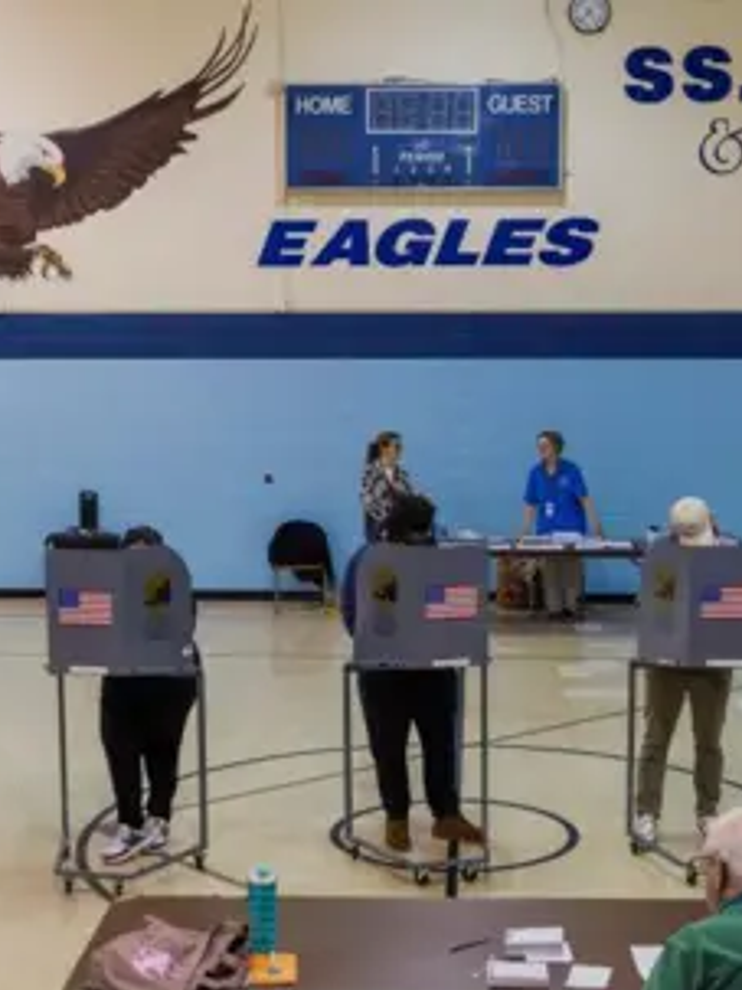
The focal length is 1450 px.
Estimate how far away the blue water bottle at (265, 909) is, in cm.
337.3
